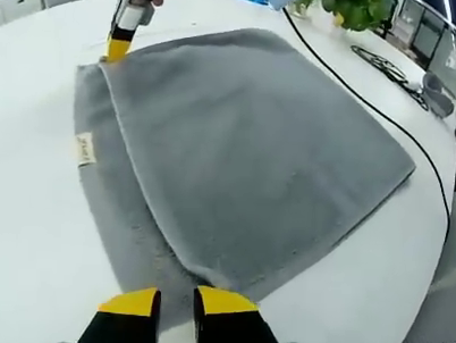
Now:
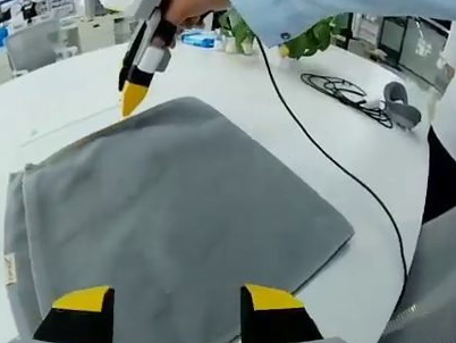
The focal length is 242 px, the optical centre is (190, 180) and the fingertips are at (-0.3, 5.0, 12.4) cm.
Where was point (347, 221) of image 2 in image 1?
[410, 156]
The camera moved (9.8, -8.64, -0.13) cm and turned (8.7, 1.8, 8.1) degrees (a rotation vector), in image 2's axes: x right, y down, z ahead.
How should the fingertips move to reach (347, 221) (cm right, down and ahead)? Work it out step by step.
Match in image 1: (410, 156)
Lens distortion: too large to triangulate
Depth ≈ 24.0 cm
Right of the camera ≈ 18.7 cm
Down from the camera ≈ 4.8 cm
Offset = (right, down, depth) − fingertips = (18.7, 4.8, 24.0) − (-0.3, 5.0, 12.4) = (19.0, -0.2, 11.6) cm
If I closed now, would that point be between the fingertips? no
